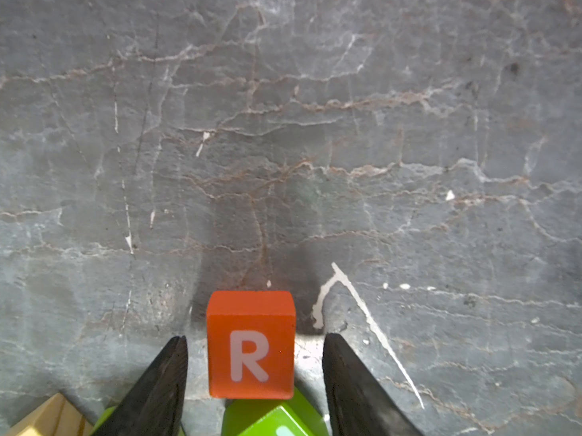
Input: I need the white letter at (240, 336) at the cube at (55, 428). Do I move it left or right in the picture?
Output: Left
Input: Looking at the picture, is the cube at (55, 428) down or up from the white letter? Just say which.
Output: Down
